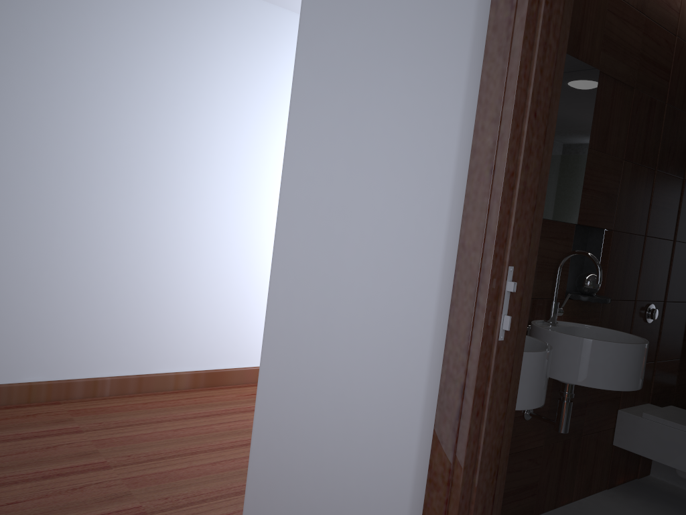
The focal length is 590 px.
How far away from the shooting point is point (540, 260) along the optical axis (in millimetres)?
2355

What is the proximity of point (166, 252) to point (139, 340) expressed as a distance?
54 centimetres

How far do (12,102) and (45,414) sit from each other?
158 centimetres

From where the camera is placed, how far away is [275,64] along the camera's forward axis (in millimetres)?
3839

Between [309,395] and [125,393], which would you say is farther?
[125,393]

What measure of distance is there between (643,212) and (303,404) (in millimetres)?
2081

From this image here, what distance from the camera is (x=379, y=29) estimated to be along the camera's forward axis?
141 cm

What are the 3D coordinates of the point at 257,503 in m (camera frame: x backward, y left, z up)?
(-1.71, 0.25, -0.71)

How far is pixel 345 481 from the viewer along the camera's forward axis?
1.42 m

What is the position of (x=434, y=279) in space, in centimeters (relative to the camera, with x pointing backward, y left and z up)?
(-123, -19, -5)

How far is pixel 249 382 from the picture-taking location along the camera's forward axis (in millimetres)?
3990

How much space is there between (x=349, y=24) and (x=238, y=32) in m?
2.38

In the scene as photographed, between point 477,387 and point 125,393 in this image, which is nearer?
point 477,387

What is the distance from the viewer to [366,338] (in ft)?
4.54

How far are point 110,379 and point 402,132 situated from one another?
8.93 ft

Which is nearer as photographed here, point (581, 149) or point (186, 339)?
point (581, 149)

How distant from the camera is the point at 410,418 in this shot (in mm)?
1261

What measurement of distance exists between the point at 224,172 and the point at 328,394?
8.18 feet

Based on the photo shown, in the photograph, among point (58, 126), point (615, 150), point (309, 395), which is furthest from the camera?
point (58, 126)

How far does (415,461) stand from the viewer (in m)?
1.25

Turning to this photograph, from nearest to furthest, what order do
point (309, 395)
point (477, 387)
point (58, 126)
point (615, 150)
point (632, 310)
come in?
point (477, 387) → point (309, 395) → point (615, 150) → point (632, 310) → point (58, 126)

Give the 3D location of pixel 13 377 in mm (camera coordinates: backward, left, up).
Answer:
(-3112, 1725, -626)

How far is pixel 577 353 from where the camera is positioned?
81.3 inches
